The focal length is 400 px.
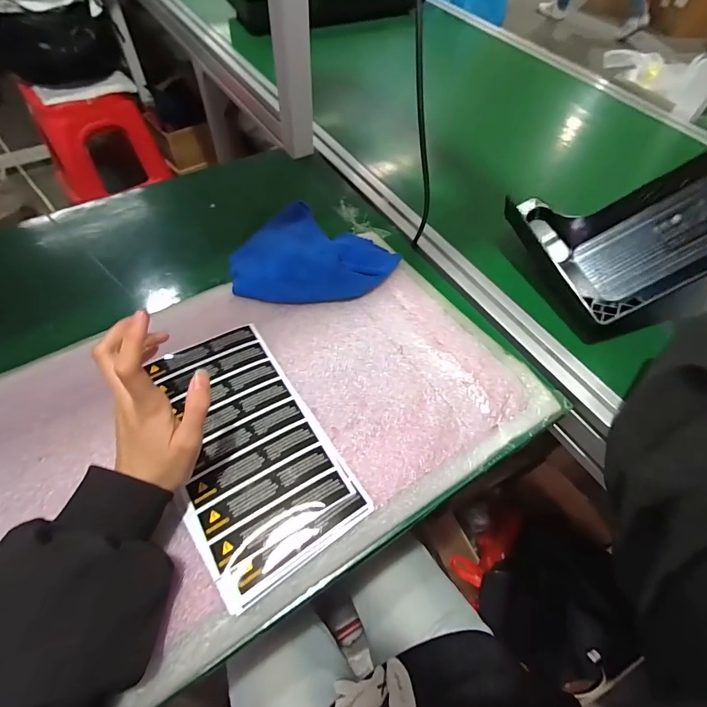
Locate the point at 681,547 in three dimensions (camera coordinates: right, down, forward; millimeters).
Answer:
(240, 142, 291)

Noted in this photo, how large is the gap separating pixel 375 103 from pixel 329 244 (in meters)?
0.73

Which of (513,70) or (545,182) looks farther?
(545,182)

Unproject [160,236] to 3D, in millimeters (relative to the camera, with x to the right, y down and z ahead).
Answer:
(-296, -179, 611)

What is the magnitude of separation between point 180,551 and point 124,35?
1870mm

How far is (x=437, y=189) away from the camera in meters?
1.75

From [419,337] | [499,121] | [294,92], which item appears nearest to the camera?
[419,337]

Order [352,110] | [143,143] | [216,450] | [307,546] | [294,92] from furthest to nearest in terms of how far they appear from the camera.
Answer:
[143,143]
[352,110]
[294,92]
[216,450]
[307,546]

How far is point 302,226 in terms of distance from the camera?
53.5 cm

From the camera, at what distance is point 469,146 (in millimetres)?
1672

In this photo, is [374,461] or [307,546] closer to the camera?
[307,546]

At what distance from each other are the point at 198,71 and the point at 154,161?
0.59m

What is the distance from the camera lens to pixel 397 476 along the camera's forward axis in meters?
0.37

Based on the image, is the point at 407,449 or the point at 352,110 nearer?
the point at 407,449

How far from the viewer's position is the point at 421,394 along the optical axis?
41.6cm

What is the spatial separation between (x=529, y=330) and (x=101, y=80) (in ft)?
5.41

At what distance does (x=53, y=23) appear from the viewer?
113.9cm

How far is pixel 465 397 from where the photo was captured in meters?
0.42

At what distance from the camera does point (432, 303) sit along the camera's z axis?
1.592 feet

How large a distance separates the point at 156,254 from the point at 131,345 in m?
0.40

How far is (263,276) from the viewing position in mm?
487

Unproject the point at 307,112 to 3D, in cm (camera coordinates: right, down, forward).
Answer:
(-7.1, -36.7, 60.8)

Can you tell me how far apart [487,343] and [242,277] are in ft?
0.99
